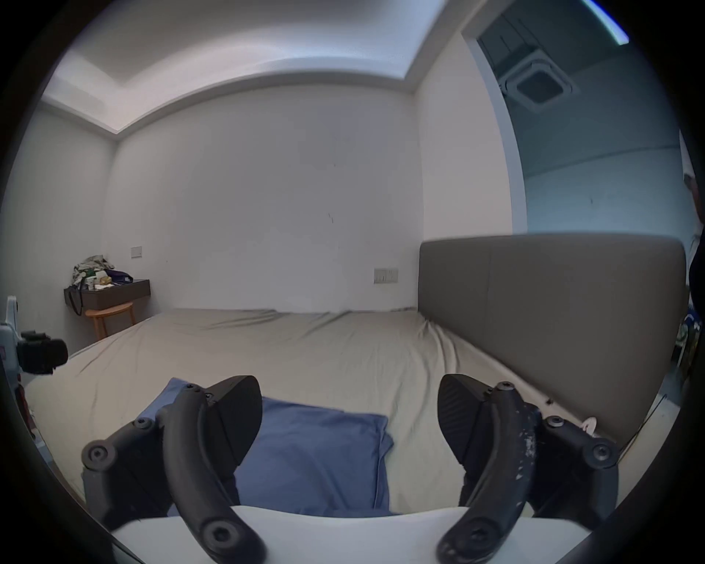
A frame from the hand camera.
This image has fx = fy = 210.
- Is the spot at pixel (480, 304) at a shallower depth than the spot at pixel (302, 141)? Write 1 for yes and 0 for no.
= 1
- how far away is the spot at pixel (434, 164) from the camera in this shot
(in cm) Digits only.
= 121.4
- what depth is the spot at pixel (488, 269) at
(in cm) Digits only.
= 73.9
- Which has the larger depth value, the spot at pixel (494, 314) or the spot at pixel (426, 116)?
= spot at pixel (426, 116)
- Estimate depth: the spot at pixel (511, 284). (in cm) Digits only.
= 61.1
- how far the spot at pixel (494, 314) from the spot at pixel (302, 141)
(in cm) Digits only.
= 159.4
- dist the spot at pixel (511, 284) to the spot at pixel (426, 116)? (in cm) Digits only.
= 139.1
